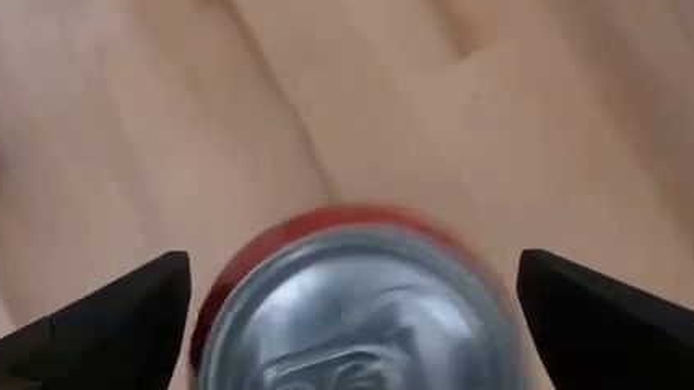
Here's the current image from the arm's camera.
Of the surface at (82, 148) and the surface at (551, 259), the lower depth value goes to the surface at (551, 259).
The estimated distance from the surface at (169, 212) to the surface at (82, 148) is five centimetres.
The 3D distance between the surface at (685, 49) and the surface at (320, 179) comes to sixteen centimetres.
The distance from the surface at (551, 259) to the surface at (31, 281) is nineteen centimetres.
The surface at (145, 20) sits twenty-one centimetres from the camera.
